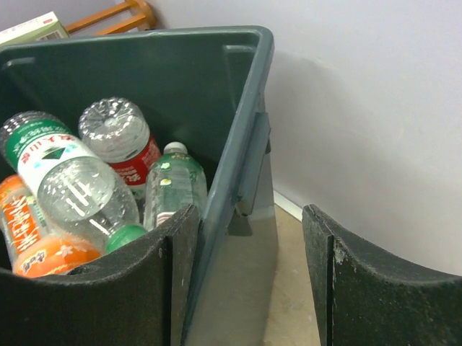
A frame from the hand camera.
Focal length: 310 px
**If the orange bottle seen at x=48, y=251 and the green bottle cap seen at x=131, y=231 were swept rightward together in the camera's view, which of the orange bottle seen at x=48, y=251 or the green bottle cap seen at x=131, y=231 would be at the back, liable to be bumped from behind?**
the orange bottle

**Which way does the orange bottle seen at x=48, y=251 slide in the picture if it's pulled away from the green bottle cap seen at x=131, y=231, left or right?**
left

